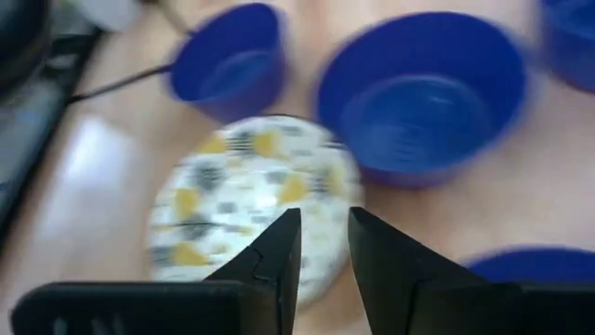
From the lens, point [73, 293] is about 35 millimeters away.
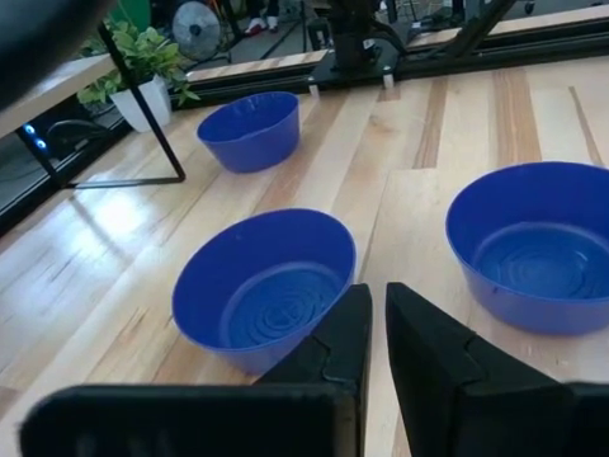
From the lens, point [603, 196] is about 250 millimeters away.
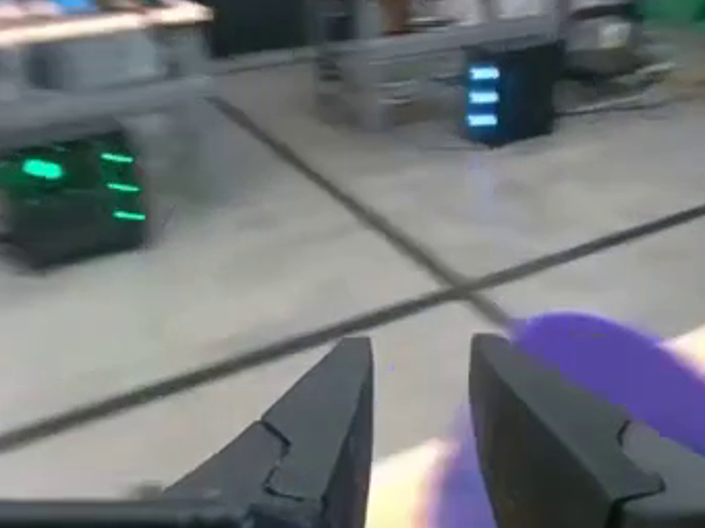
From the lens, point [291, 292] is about 2061 millimeters away.
